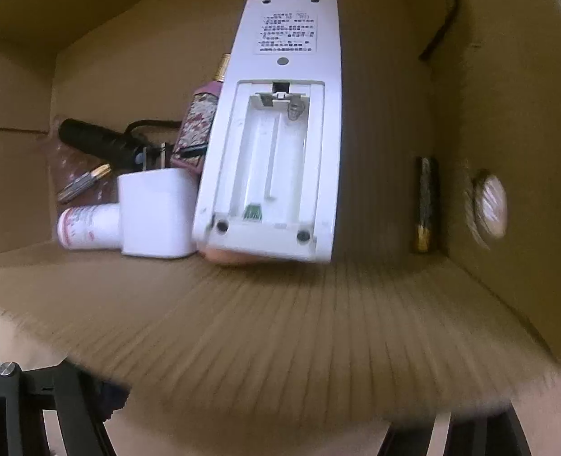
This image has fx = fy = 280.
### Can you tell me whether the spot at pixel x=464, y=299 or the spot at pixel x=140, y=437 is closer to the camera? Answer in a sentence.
Comparing the spot at pixel x=464, y=299 and the spot at pixel x=140, y=437, the smaller distance from the camera belongs to the spot at pixel x=464, y=299.

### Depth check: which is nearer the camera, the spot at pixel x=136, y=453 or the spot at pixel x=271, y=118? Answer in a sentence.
Of the spot at pixel x=136, y=453 and the spot at pixel x=271, y=118, nearest the camera position is the spot at pixel x=271, y=118.

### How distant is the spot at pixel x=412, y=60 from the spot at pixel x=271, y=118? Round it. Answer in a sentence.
The real-world distance between the spot at pixel x=271, y=118 and the spot at pixel x=412, y=60 is approximately 4 inches.

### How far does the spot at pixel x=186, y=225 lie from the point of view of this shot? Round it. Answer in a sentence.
The distance from the camera to the spot at pixel x=186, y=225 is 4 inches.

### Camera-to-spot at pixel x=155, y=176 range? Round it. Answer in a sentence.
Along the camera's viewing axis, the spot at pixel x=155, y=176 is 4 inches out.

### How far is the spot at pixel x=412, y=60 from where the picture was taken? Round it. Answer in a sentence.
The spot at pixel x=412, y=60 appears at a camera distance of 4 inches.

